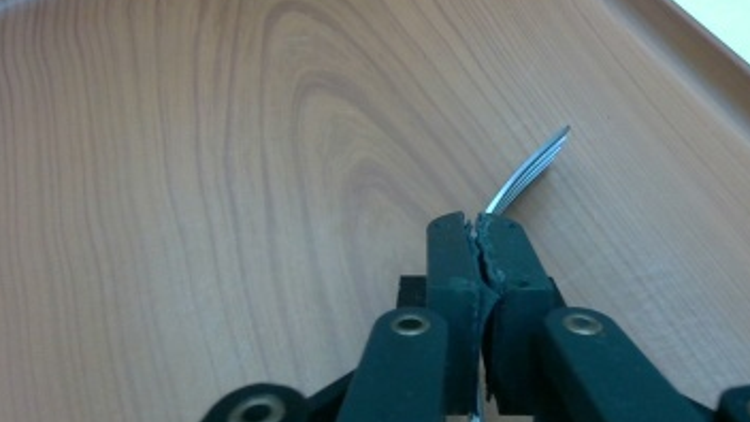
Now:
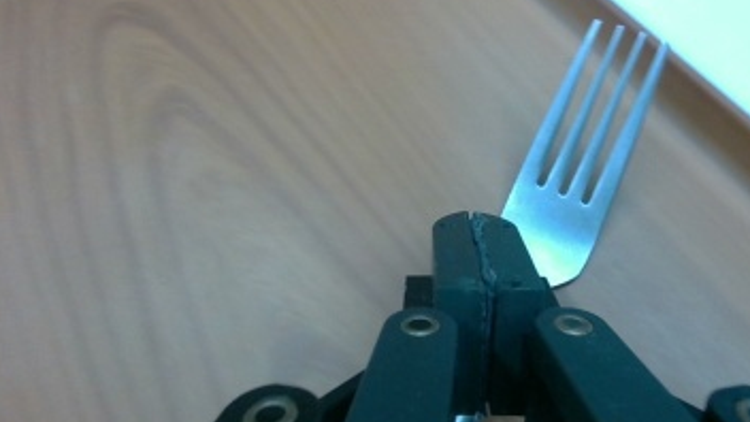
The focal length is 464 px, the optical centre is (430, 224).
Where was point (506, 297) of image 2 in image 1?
on the gripper
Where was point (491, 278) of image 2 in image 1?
on the gripper
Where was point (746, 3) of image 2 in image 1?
out of view
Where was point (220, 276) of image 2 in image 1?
hidden
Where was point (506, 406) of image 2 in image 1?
on the gripper
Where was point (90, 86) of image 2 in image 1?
[289, 148]
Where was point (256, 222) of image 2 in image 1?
hidden
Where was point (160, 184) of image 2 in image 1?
[357, 257]
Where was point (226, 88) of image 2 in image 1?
[422, 168]
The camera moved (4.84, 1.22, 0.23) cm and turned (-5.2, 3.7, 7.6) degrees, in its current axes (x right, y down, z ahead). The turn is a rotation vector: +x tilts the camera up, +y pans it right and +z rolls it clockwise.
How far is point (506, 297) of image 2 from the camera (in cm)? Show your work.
In image 1: it moves with the camera, so can't triangulate
Depth by eye ~ 7.6 cm
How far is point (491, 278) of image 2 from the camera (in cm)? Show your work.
In image 1: it moves with the camera, so can't triangulate
Depth by eye ~ 8.0 cm
